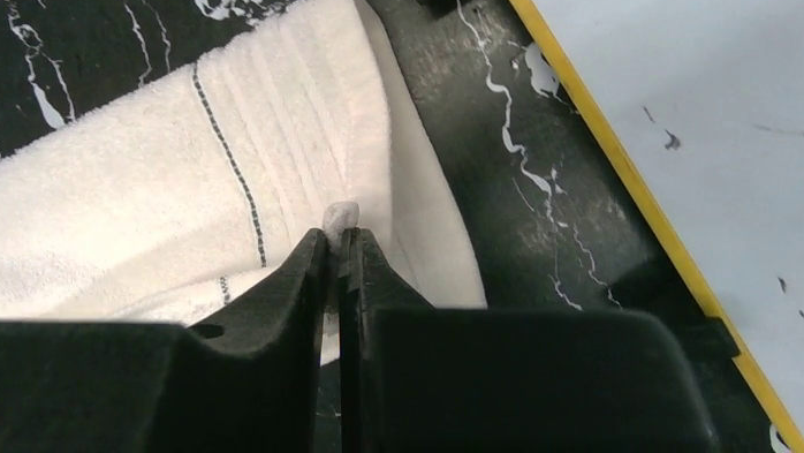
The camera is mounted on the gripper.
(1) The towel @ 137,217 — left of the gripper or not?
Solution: yes
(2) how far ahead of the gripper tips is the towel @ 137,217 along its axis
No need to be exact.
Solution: About 5cm along the axis.
